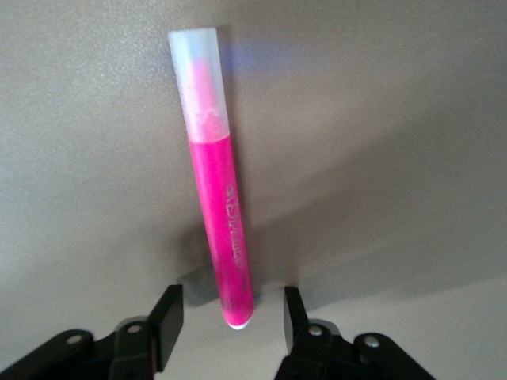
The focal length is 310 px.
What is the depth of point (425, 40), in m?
0.102
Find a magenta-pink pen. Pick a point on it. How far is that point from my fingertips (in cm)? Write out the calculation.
Where the fingertips would meet: pixel (235, 302), depth ~ 16.4 cm
Magenta-pink pen: pixel (194, 47), depth ~ 9.8 cm
Ahead = object depth - fingertip depth = 9.8 - 16.4 = -6.6 cm
Right of the fingertips ~ -0.9 cm
Down from the fingertips ~ -10.6 cm
Straight-line distance = sqrt(ahead**2 + right**2 + down**2) = sqrt((-6.6)**2 + (-0.9)**2 + (-10.6)**2) = 12.5 cm
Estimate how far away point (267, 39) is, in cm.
10.5
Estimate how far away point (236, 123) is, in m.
0.119
